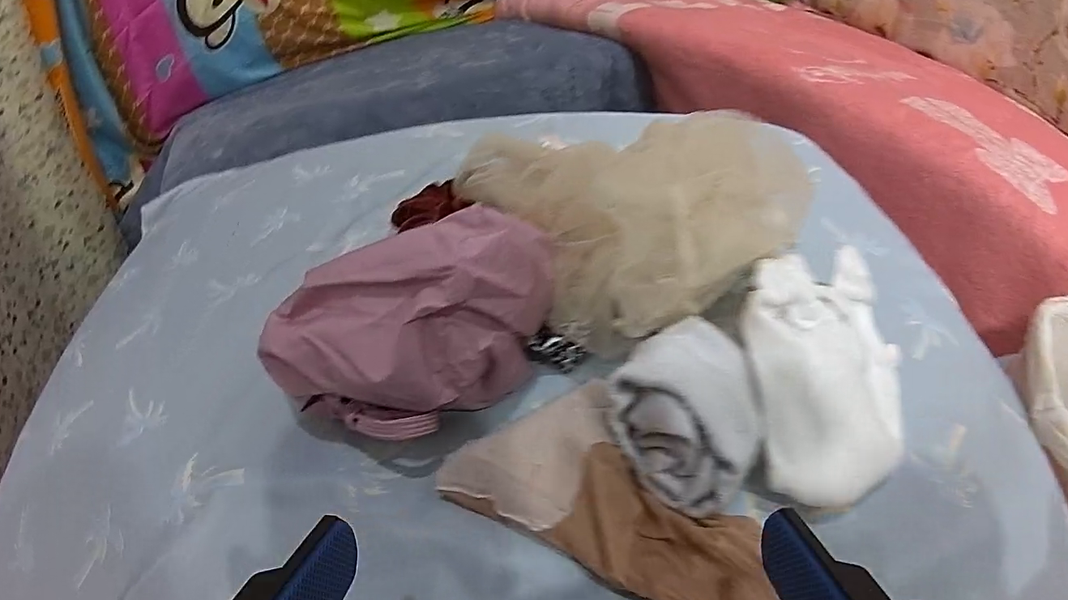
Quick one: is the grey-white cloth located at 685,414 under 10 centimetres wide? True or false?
True.
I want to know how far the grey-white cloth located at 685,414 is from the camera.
15.1 centimetres.
